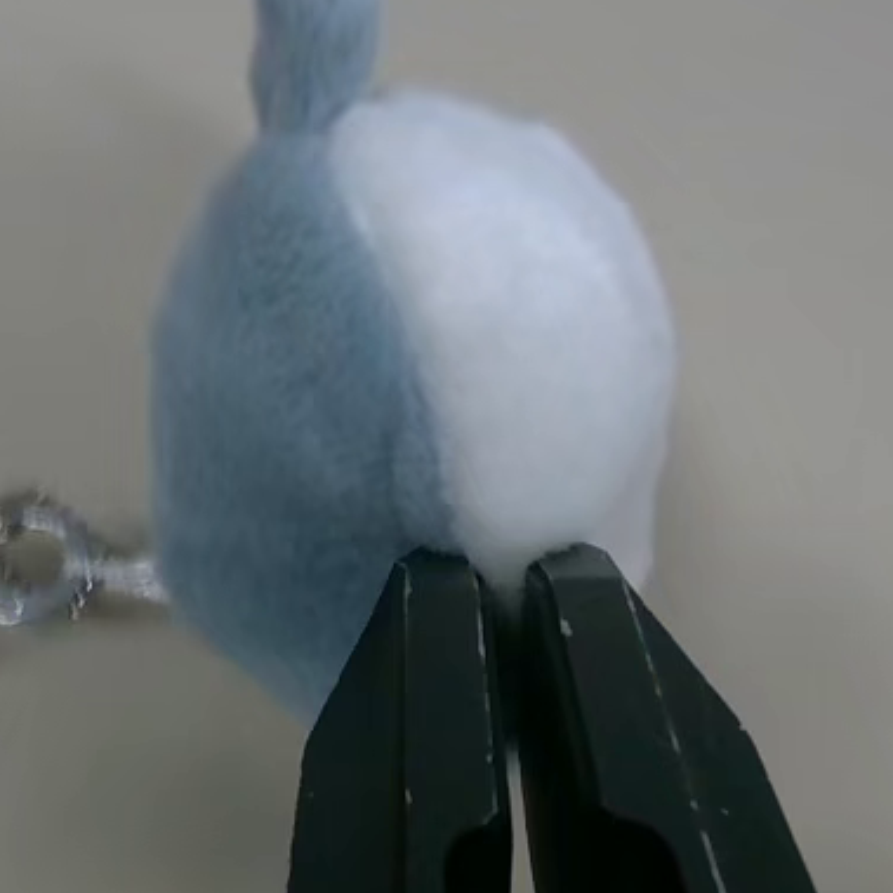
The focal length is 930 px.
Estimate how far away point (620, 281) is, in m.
0.095
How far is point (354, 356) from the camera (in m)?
0.089
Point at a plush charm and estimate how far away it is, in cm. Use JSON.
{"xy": [399, 411], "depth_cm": 8.7}
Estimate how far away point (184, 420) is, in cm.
10.5
